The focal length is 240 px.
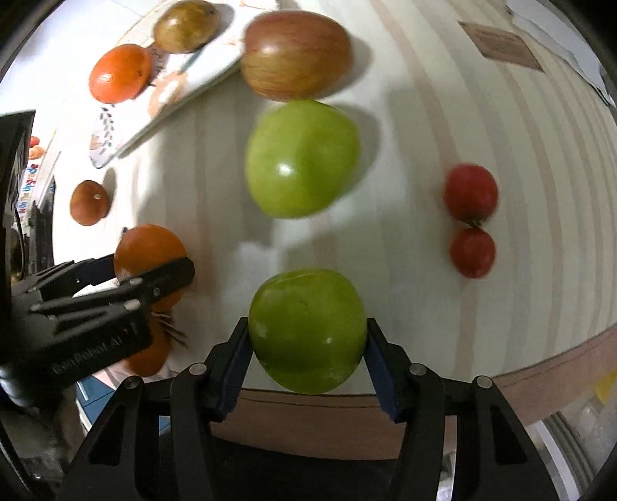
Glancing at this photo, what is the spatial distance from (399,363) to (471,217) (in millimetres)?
75

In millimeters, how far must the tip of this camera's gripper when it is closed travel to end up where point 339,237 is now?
53

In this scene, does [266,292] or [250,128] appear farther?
[250,128]

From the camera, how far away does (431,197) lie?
114 mm

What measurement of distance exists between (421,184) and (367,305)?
74mm

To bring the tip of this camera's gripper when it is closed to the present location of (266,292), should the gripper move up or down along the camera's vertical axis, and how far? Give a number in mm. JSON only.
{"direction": "up", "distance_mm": 24}

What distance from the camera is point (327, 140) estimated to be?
0.09 meters

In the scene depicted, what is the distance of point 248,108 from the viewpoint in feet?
0.46

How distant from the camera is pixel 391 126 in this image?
0.380 ft

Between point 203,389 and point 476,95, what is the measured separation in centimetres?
20.8

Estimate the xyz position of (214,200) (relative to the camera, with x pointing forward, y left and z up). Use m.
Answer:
(0.154, 0.065, 0.043)

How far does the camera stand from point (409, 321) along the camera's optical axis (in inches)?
4.88

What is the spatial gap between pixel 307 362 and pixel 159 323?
16.2 cm

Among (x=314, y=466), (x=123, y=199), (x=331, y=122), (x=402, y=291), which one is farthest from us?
(x=123, y=199)

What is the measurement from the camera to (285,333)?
0.09 metres

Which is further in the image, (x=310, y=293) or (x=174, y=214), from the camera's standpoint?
(x=174, y=214)

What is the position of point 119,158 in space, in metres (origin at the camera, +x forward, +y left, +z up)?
(0.192, 0.217, 0.120)

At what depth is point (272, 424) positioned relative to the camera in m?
0.16

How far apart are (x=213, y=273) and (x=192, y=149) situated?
0.10 meters

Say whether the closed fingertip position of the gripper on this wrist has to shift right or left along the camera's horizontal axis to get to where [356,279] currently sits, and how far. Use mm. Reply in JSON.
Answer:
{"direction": "right", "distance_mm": 26}

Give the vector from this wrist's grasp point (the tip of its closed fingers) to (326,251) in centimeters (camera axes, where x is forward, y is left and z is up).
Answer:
(0.6, -1.0, 4.2)

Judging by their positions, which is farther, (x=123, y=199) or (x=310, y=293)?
(x=123, y=199)

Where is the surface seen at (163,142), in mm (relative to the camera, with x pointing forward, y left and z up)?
(167, 129, 108)

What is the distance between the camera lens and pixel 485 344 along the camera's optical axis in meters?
0.11

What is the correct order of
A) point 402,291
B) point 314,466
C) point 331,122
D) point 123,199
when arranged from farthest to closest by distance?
point 123,199 → point 314,466 → point 402,291 → point 331,122

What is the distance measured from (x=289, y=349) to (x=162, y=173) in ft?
0.60

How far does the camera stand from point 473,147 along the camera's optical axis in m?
0.10
